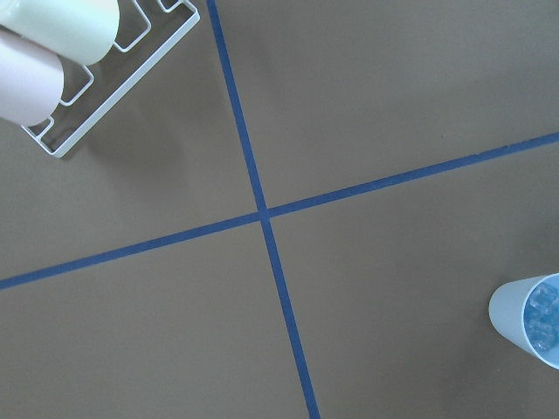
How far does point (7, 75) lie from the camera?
325 mm

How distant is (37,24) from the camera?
321mm

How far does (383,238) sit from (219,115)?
0.221 metres

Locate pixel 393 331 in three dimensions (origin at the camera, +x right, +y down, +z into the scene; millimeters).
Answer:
(115, 121, 411)

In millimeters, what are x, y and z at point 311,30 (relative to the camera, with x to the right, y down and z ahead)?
(35, -203, 456)

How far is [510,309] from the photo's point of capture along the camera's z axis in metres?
0.353

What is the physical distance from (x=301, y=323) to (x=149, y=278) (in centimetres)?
16.6

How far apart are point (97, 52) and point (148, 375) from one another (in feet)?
1.041

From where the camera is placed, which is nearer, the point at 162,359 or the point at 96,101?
the point at 162,359

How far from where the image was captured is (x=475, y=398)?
399 mm

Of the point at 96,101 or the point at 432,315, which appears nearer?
the point at 432,315

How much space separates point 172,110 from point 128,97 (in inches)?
2.08

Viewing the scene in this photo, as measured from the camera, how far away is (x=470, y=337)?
406 mm

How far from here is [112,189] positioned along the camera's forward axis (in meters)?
0.443

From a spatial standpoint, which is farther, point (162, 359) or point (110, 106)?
point (110, 106)

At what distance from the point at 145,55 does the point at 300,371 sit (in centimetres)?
38.2

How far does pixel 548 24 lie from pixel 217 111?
0.376 metres

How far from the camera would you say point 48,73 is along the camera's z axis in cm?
35.0

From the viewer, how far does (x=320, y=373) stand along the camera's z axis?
0.409m

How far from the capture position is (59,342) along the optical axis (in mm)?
424

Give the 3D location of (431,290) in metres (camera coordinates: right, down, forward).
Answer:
(0.154, 0.080, 0.414)
